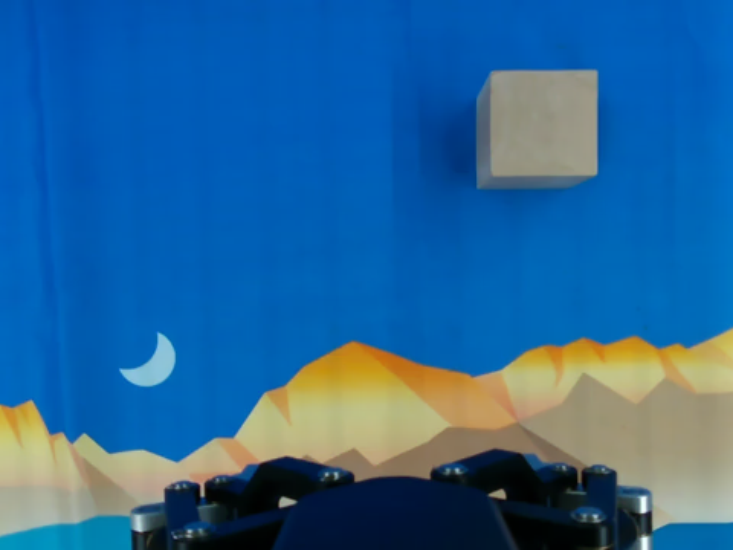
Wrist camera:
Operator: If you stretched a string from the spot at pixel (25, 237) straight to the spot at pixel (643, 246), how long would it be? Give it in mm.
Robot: That's roughly 400 millimetres.
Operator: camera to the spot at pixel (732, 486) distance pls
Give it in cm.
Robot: Looks like 44.2 centimetres.
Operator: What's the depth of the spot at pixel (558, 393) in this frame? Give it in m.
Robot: The spot at pixel (558, 393) sits about 0.445 metres away.
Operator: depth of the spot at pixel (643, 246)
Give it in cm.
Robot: 44.3 centimetres from the camera.
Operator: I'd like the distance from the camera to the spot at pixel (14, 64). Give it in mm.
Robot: Approximately 456 millimetres.
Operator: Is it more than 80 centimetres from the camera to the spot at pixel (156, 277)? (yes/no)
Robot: No
